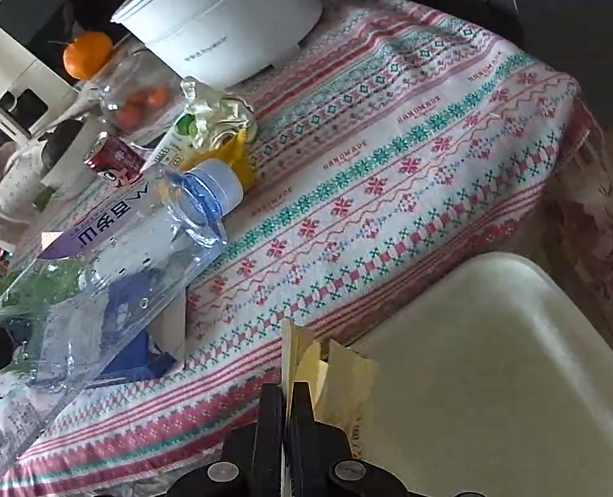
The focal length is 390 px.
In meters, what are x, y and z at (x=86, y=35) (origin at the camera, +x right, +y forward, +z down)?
(-0.325, 0.468, -0.338)

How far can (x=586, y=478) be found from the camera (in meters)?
0.193

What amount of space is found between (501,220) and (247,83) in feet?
1.162

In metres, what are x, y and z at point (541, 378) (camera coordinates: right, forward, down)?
(0.164, 0.225, 0.084)

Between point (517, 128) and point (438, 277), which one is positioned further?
point (438, 277)

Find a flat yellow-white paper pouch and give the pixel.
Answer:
(301,363)

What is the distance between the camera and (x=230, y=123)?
0.372m

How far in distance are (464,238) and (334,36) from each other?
31.0 centimetres

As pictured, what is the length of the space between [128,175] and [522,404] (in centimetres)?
46.8

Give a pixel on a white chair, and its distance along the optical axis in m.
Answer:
(504, 393), 0.237 m

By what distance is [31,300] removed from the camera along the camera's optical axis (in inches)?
5.36

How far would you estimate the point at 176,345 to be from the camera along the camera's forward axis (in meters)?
0.293

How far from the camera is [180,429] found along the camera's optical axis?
10.28 inches

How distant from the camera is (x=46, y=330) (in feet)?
0.456

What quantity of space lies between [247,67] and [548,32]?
1.233 ft

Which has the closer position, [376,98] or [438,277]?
[438,277]

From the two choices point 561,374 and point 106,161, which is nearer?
point 561,374

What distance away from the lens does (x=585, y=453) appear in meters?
0.199

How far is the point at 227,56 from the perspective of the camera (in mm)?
413
